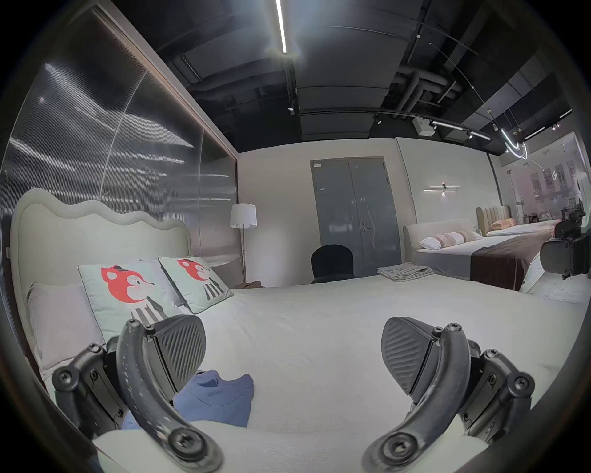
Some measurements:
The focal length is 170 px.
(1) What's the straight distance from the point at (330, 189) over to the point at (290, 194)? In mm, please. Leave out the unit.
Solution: 695
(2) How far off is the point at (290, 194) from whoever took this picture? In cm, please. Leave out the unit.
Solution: 294
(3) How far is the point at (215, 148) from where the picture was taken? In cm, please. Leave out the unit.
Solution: 224
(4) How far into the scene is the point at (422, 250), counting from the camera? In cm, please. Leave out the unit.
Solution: 231
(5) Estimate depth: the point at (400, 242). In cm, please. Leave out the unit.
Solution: 278
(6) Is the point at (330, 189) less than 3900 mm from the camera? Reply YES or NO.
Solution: YES
